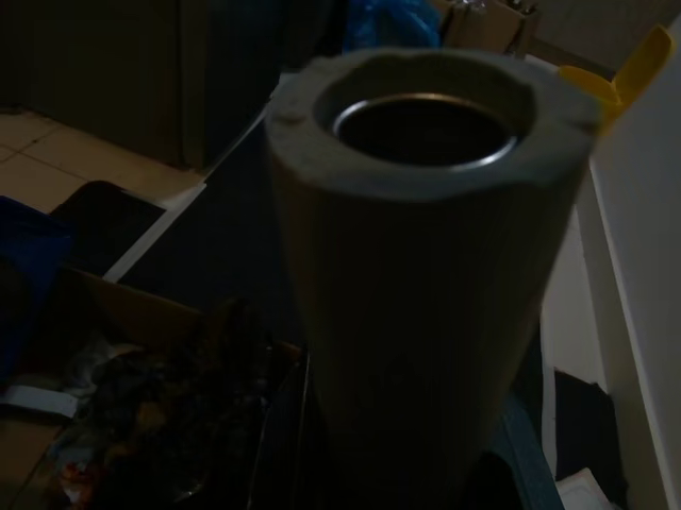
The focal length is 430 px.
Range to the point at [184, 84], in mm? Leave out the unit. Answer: 908
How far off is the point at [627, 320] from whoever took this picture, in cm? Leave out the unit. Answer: 105.6
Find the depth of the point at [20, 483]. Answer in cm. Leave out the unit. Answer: 60.9
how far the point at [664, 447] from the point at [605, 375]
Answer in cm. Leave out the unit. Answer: 22.0
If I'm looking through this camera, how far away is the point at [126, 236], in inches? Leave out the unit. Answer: 36.6
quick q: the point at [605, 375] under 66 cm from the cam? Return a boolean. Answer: false
